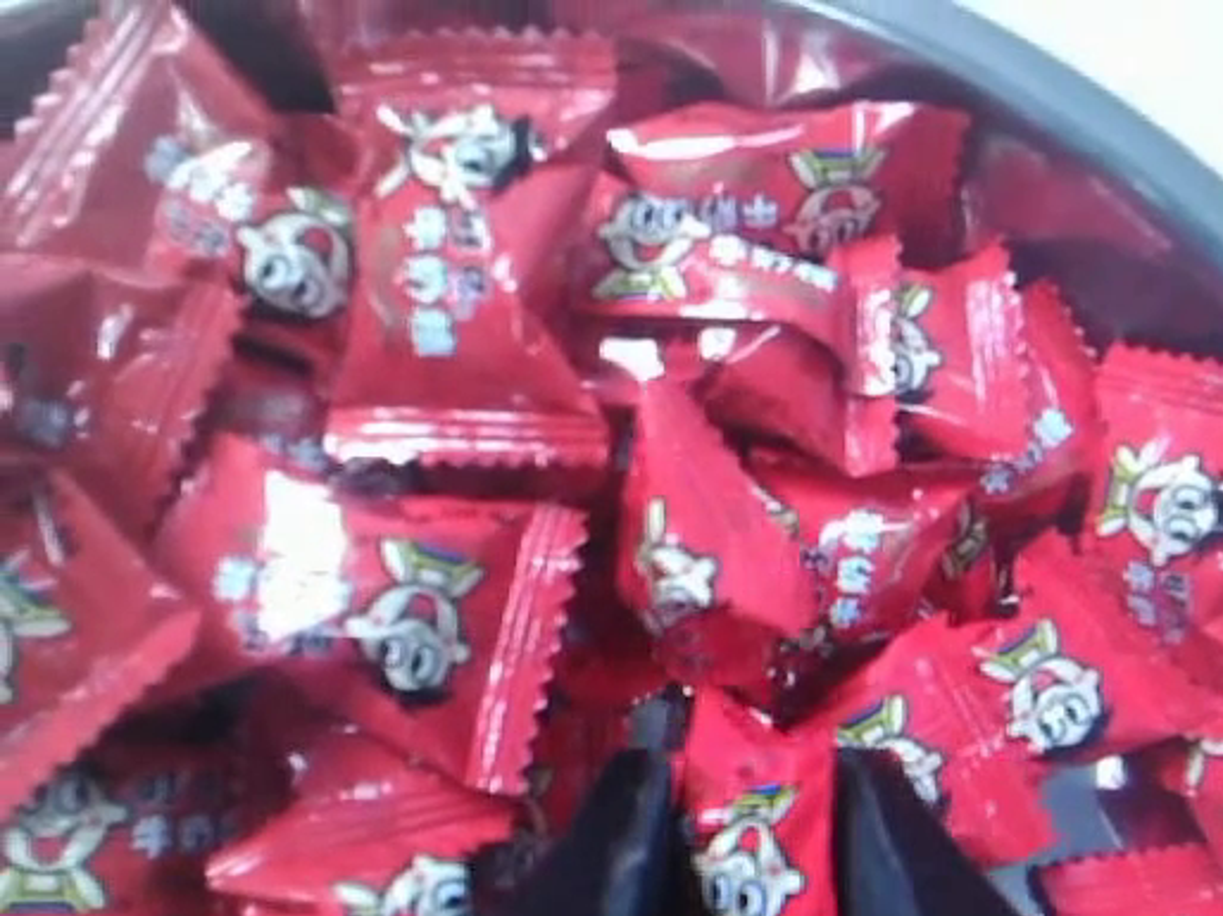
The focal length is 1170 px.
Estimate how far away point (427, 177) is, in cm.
11.6
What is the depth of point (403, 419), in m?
0.12
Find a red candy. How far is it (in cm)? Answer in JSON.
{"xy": [753, 786], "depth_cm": 10.3}
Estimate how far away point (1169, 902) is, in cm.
14.3
